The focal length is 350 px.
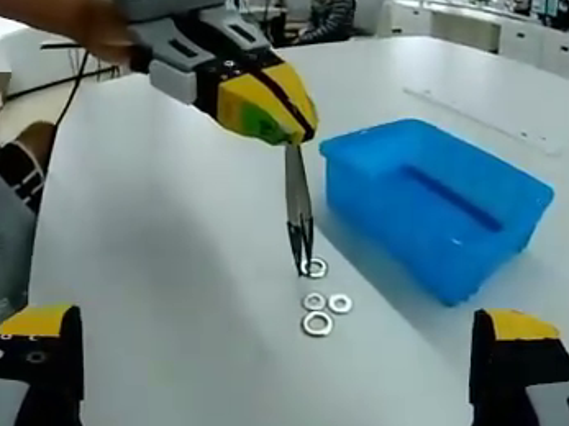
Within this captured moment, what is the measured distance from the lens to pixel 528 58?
1.91 metres

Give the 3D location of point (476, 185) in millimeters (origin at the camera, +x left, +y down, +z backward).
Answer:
(-170, -18, -274)

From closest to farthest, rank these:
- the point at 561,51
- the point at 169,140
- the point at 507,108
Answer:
the point at 169,140
the point at 507,108
the point at 561,51

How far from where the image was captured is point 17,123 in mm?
2576

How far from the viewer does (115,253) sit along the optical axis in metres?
0.25

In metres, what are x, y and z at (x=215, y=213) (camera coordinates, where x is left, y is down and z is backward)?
(0.059, 0.001, -0.295)

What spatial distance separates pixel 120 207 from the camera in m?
0.30

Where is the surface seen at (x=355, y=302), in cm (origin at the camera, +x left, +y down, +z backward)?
(-4.5, 5.9, -21.6)

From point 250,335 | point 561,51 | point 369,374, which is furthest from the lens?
point 561,51

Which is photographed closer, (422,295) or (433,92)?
(422,295)

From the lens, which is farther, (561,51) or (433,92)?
(561,51)

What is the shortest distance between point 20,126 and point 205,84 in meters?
3.44

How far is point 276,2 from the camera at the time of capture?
2206mm

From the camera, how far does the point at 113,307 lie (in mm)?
211

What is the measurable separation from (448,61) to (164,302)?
33.82 inches

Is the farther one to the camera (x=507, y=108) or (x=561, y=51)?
(x=561, y=51)

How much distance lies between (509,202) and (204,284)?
0.25 meters

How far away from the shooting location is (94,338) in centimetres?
18.9

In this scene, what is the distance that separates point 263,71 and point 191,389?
18.0 centimetres

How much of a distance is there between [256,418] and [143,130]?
0.41 m

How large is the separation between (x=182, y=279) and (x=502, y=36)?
9.386 ft

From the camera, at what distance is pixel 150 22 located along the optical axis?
18.4cm

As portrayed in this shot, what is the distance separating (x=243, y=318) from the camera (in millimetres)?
209
